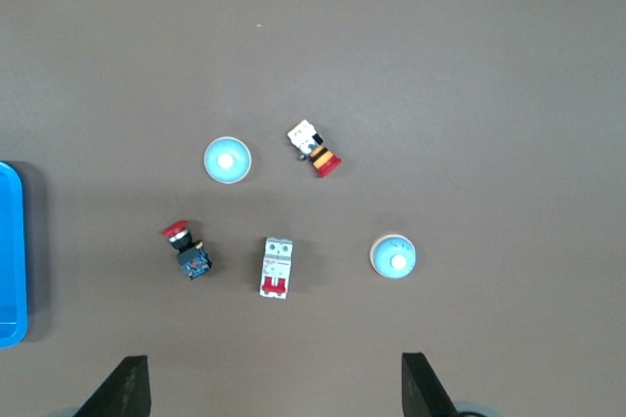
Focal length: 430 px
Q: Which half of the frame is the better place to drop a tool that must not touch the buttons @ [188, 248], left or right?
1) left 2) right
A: 2
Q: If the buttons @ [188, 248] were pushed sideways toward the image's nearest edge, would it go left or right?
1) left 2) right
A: 1
